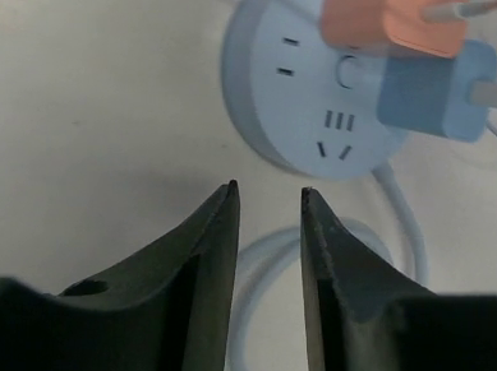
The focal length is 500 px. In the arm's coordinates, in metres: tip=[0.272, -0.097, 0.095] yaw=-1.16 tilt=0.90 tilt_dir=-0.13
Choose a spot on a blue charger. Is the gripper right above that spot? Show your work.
Blue charger: at (426, 89)
Where the gripper would land: (171, 154)
Offset right in the picture ≈ 0.090 m
Offset up in the picture ≈ 0.029 m
Picture right, in the arm's axes = (cos(yaw), sin(yaw)) = (cos(-1.16), sin(-1.16)) = (0.399, -0.917)
Picture up, in the arm's axes = (-sin(yaw), cos(yaw)) = (0.917, 0.399)
Move = offset right · picture right + offset up · picture up = 0.090 · (0.399, -0.917) + 0.029 · (0.917, 0.399) = (0.063, -0.071) m
Target = tip + move = (0.272, -0.097) + (0.063, -0.071) = (0.335, -0.168) m
Distance to move = √(0.063² + (-0.071)²) = 0.095 m
Lined up (within 0.02 m)? 0.095 ≥ 0.02, so no
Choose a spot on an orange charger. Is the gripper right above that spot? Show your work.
Orange charger: at (372, 14)
Where the gripper would land: (171, 154)
Offset right in the picture ≈ 0.054 m
Offset up in the picture ≈ 0.058 m
Picture right, in the arm's axes = (cos(yaw), sin(yaw)) = (cos(-1.16), sin(-1.16)) = (0.399, -0.917)
Picture up, in the arm's axes = (-sin(yaw), cos(yaw)) = (0.917, 0.399)
Move = offset right · picture right + offset up · picture up = 0.054 · (0.399, -0.917) + 0.058 · (0.917, 0.399) = (0.075, -0.026) m
Target = tip + move = (0.272, -0.097) + (0.075, -0.026) = (0.347, -0.123) m
Distance to move = √(0.075² + (-0.026)²) = 0.079 m
Lined up (within 0.02 m)? 0.079 ≥ 0.02, so no
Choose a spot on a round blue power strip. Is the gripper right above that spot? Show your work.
Round blue power strip: at (300, 96)
Where the gripper would land: (171, 154)
Offset right in the picture ≈ 0.047 m
Offset up in the picture ≈ 0.026 m
Picture right, in the arm's axes = (cos(yaw), sin(yaw)) = (cos(-1.16), sin(-1.16)) = (0.399, -0.917)
Picture up, in the arm's axes = (-sin(yaw), cos(yaw)) = (0.917, 0.399)
Move = offset right · picture right + offset up · picture up = 0.047 · (0.399, -0.917) + 0.026 · (0.917, 0.399) = (0.043, -0.033) m
Target = tip + move = (0.272, -0.097) + (0.043, -0.033) = (0.315, -0.130) m
Distance to move = √(0.043² + (-0.033)²) = 0.054 m
Lined up (within 0.02 m)? 0.054 ≥ 0.02, so no
